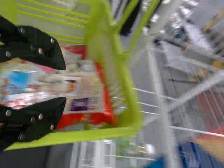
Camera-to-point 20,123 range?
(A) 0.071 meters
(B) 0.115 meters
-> B
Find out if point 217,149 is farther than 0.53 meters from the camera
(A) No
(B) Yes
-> A
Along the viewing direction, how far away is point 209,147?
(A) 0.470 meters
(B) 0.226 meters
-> B
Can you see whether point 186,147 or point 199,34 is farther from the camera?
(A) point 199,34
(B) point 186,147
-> A
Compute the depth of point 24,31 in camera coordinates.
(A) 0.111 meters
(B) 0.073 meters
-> A
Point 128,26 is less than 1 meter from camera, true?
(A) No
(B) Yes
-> A
